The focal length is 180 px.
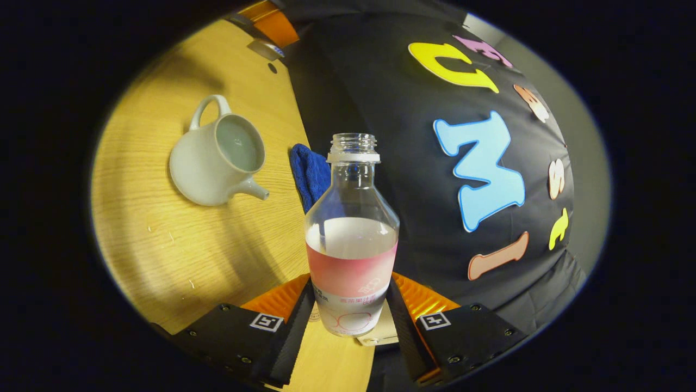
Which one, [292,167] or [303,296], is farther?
[292,167]

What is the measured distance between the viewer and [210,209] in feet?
0.492

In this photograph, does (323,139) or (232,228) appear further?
(323,139)

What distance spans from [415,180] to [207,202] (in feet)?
1.403

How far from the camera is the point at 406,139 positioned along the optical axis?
1.319ft

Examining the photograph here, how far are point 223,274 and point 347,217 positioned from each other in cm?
16.4

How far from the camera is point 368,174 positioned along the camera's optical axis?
94mm

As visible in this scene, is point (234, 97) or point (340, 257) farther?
point (234, 97)

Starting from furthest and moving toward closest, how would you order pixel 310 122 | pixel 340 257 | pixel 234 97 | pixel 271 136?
pixel 310 122 > pixel 271 136 > pixel 234 97 > pixel 340 257

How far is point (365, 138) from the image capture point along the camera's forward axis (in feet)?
0.292

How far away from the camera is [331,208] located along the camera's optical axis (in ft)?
0.294

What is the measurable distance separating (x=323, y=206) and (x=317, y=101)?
48.5 centimetres

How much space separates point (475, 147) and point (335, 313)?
0.526 meters

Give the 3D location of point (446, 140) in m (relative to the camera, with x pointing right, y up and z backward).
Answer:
(0.257, 0.180, -0.382)

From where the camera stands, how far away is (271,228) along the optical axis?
0.819 ft

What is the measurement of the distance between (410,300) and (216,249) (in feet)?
0.626

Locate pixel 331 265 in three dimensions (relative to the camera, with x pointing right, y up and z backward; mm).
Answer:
(-9, -38, -84)

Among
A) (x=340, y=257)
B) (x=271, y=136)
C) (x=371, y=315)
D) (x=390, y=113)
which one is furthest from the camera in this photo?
(x=390, y=113)

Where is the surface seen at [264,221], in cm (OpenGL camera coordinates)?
(-12.9, -3.6, -23.9)

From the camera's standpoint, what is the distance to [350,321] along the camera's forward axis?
0.329 ft

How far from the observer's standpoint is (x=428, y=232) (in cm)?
43.7

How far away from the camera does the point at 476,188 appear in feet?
1.285

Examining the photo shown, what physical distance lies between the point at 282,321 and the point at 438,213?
17.92 inches
